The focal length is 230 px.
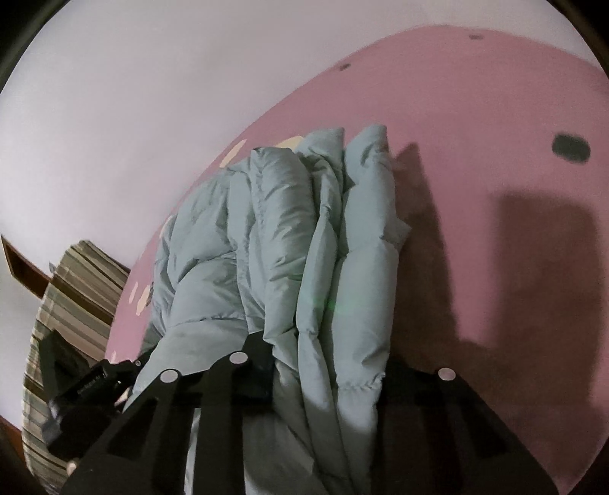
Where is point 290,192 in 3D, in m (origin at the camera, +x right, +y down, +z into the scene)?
(-0.007, -0.031, 0.119)

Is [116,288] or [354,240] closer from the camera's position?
[354,240]

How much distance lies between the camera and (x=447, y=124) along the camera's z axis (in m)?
0.150

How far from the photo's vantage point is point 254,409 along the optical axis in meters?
0.062

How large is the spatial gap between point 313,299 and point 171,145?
2.943 feet

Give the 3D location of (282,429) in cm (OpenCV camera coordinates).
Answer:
(-0.8, 6.2, 6.4)

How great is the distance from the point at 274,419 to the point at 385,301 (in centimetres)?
5.8

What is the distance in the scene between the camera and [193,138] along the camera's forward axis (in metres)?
0.702

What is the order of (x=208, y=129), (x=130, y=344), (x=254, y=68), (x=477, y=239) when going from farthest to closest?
(x=208, y=129) > (x=254, y=68) > (x=130, y=344) > (x=477, y=239)

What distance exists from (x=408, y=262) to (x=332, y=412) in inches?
3.53

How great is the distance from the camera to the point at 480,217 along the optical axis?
4.06 inches

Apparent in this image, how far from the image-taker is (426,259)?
116 millimetres

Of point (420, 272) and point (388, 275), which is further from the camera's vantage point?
point (420, 272)

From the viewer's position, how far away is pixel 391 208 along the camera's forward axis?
0.096 metres

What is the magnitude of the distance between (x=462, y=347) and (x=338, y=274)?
0.223ft

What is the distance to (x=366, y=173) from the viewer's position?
113 millimetres

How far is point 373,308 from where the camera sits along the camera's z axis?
0.256 ft
